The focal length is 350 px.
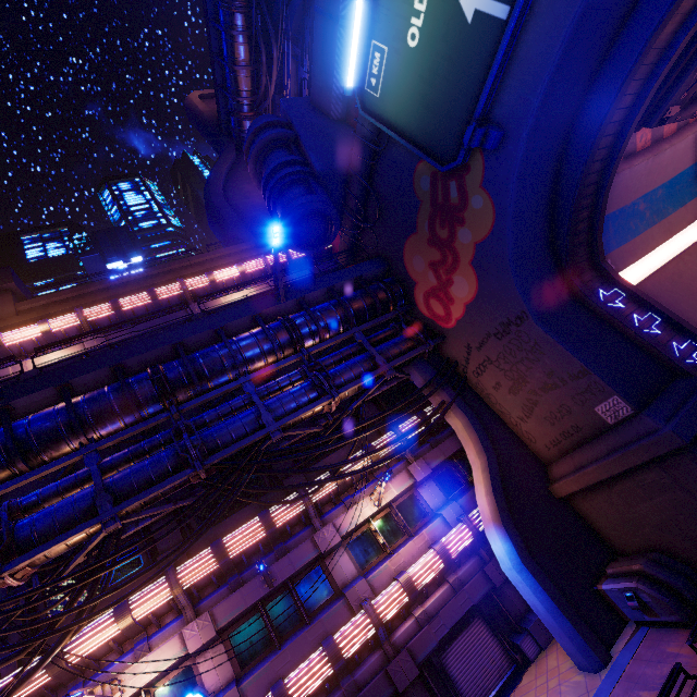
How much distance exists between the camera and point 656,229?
1574 centimetres

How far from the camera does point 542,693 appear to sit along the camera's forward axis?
10.7m

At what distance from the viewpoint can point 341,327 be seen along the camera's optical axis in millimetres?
14906

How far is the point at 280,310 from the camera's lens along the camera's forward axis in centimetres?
1457

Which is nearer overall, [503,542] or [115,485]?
[115,485]

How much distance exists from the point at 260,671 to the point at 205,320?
11.8m

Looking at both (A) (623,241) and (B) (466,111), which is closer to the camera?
(B) (466,111)

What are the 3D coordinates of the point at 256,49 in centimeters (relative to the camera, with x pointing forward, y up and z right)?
(3288, 2820, -868)

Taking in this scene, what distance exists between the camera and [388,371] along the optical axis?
45.4 feet

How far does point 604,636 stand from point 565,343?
8.84 metres

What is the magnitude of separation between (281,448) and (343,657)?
690 centimetres

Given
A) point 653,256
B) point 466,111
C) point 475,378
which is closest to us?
point 466,111

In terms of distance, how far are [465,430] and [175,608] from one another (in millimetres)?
12104

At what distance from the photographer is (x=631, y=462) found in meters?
10.0

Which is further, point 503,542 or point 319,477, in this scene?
point 319,477

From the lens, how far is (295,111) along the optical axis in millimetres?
18219

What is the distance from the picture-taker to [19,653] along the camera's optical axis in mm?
8578

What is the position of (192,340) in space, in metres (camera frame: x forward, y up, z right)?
(12.74, 0.30, -5.71)

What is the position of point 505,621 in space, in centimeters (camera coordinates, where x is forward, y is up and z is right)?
(1335, -1045, 603)

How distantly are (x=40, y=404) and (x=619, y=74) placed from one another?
19.5 m

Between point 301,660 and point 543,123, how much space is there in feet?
59.6

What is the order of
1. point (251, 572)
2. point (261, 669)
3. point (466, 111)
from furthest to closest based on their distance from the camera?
point (251, 572), point (261, 669), point (466, 111)

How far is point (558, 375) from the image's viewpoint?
11.6m
